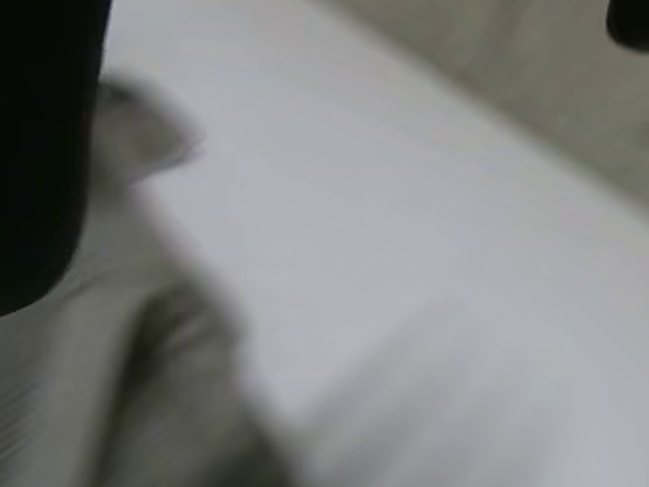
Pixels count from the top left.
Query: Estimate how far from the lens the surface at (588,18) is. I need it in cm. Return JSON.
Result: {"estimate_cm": 67.1}
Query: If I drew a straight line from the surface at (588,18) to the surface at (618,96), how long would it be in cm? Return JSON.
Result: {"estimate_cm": 7.5}
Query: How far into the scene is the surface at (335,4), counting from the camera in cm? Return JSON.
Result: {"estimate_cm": 80.9}
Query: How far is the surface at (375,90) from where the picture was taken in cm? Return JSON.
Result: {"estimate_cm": 67.3}
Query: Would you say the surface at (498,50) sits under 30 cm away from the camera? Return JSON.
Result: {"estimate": false}
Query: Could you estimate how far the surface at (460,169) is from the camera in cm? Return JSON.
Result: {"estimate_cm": 61.0}
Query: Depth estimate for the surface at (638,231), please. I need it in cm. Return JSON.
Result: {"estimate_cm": 65.0}
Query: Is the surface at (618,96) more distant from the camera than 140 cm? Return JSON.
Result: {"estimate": false}
